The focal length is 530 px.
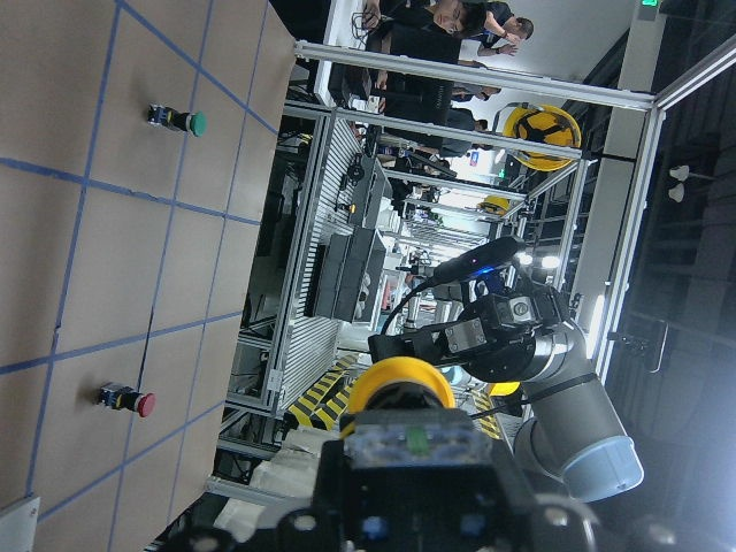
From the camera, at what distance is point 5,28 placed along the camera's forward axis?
1.752 feet

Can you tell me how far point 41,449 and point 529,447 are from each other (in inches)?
25.29

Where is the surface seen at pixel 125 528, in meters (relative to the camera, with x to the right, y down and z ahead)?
(-0.468, 0.477, 1.015)

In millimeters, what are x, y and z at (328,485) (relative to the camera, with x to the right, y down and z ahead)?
(-10, 51, 130)

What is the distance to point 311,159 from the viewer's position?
2000 mm

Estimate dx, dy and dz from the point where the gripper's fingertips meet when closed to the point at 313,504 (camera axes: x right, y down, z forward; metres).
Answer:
(-0.025, -0.007, -0.040)

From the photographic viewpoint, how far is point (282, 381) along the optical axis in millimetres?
2045

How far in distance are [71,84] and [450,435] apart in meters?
0.69

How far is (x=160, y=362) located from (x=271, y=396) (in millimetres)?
1040

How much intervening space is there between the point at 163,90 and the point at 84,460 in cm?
59.4

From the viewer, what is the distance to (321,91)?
6.408ft

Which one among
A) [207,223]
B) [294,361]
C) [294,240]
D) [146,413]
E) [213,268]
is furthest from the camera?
[294,361]

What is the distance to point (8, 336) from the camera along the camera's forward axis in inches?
24.56

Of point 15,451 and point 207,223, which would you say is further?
point 207,223

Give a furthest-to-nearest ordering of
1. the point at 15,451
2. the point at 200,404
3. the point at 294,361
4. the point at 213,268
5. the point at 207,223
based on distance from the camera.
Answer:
the point at 294,361, the point at 200,404, the point at 213,268, the point at 207,223, the point at 15,451

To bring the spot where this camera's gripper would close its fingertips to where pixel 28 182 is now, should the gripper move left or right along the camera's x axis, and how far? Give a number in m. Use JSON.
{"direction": "left", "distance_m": 0.403}

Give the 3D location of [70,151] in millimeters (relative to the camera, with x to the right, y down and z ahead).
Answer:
(-375, -159, 664)

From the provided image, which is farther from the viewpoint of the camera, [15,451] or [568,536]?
[15,451]

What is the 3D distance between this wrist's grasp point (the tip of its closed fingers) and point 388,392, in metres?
0.04

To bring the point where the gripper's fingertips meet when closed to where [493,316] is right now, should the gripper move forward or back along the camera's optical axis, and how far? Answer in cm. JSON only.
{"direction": "forward", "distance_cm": 22.5}

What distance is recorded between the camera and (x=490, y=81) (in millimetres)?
1356

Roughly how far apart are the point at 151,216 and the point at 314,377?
1.95 meters

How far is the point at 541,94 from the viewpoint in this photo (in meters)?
1.37

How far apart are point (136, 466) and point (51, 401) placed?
1.099 feet

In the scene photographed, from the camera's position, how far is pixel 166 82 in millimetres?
839

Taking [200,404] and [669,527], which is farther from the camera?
[200,404]

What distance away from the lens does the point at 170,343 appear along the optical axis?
1045 mm
